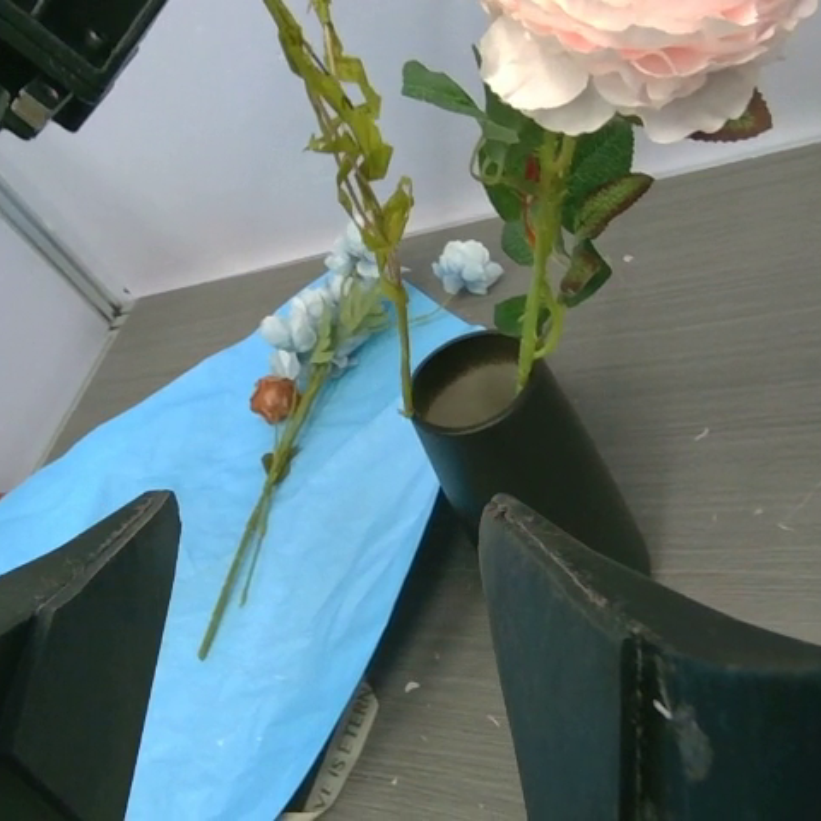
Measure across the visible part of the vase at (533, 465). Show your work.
Physical span ≈ 8.1 cm
Edges: (453, 509), (587, 436)
Apparent span = √((587 - 453)² + (509 - 436)²) = 153 px
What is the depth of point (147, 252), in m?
1.045
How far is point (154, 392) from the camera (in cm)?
92.0
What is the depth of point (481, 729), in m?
0.474
